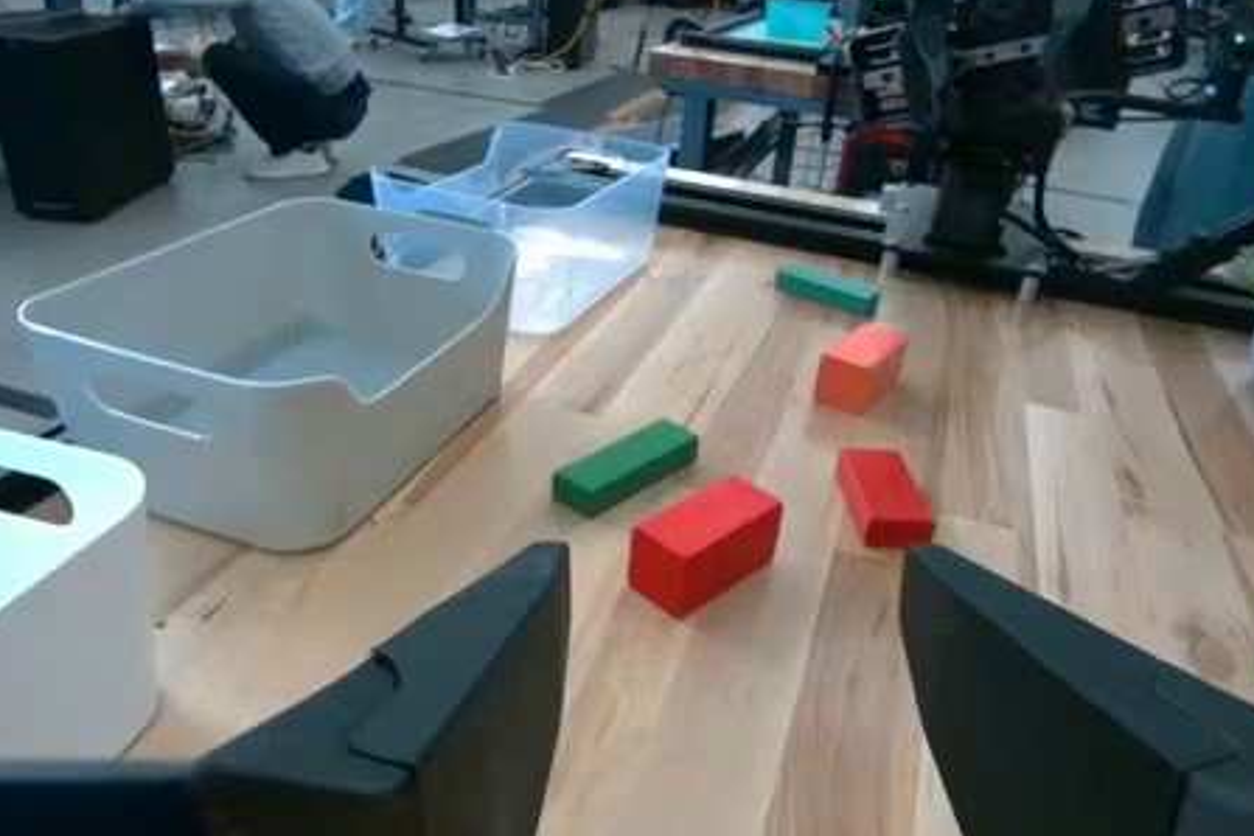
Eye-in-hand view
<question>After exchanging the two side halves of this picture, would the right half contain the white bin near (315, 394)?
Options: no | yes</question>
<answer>yes</answer>
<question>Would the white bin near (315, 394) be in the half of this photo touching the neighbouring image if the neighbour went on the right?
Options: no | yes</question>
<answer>no</answer>
